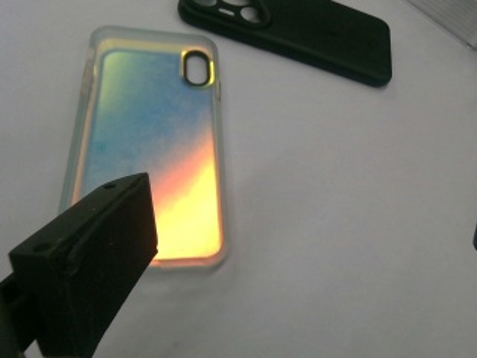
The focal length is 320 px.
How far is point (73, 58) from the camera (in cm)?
18.9
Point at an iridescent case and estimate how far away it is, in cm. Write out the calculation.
Pixel: (146, 130)
Edges: (73, 146), (219, 146)
Size in the image = 219 - 73 = 146 px
Actual size ≈ 7.5 cm
Distance from the camera = focal length × actual size / size in the image = 320 × 7.5 / 146 = 16.4 cm
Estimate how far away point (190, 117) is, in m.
0.19
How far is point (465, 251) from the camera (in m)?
0.20
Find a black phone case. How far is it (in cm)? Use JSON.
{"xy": [316, 32], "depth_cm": 24.5}
